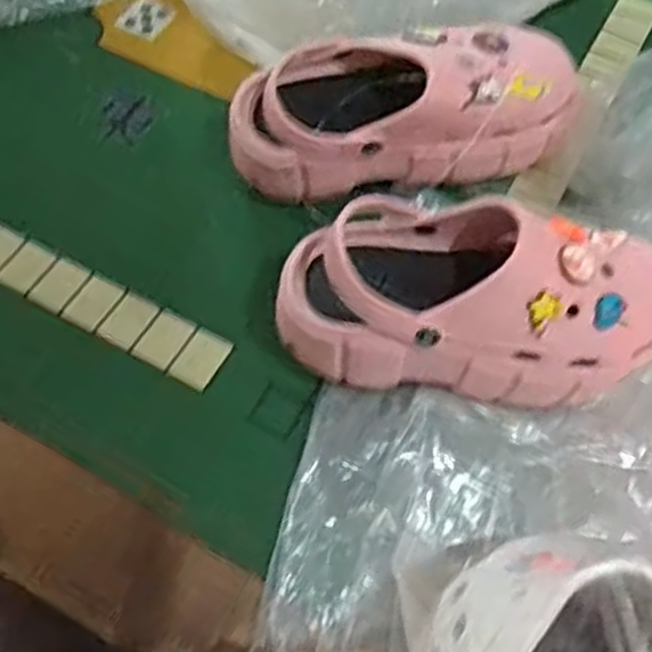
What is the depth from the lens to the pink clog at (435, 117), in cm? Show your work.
Opposite edges: (228, 131), (580, 90)
True span across the line of sight ≈ 26.5 cm
Apparent span = √((580 - 228)² + (131 - 90)²) = 354 px
Focal length ≈ 820 px
Distance = focal length · true span / apparent span = 820 · 26.5 / 354 = 61.4 cm
